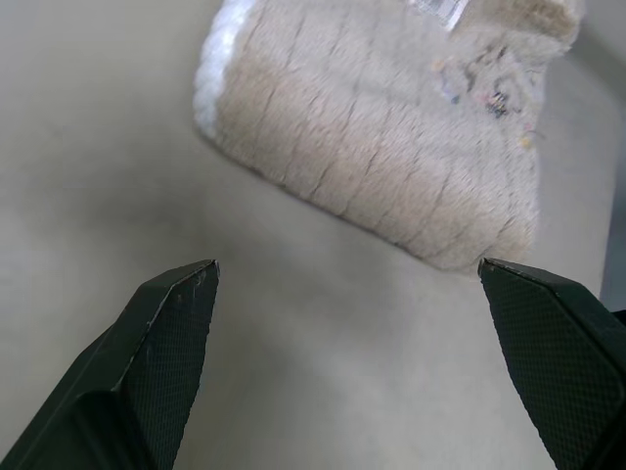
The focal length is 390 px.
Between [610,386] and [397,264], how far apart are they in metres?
0.095

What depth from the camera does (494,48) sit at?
173mm

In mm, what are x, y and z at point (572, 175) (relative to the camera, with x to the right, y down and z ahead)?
(157, -37, 231)

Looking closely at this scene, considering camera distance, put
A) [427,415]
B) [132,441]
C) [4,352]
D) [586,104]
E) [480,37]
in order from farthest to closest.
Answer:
[586,104], [480,37], [427,415], [4,352], [132,441]

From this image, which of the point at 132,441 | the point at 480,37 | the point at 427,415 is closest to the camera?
the point at 132,441

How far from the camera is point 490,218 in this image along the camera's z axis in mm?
139

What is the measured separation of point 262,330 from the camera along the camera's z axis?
12.0cm

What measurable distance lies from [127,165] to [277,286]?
2.69 inches

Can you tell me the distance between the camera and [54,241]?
11.8 cm

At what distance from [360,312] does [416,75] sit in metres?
0.092

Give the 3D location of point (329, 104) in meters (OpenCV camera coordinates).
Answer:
(0.005, -0.043, 0.125)

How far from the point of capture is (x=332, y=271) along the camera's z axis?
0.139 metres

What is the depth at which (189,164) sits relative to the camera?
0.460ft

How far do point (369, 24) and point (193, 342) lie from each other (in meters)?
0.132

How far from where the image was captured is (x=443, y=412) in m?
0.138

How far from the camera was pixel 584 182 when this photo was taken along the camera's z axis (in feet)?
0.766

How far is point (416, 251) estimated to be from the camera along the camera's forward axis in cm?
15.4

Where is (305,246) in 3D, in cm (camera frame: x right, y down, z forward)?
(-0.3, 0.3, 13.9)

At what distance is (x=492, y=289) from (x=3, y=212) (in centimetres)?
14.4

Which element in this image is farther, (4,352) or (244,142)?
(244,142)

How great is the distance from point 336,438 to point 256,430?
2.9cm

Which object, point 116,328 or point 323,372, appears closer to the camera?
point 116,328

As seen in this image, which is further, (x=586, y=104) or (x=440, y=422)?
(x=586, y=104)
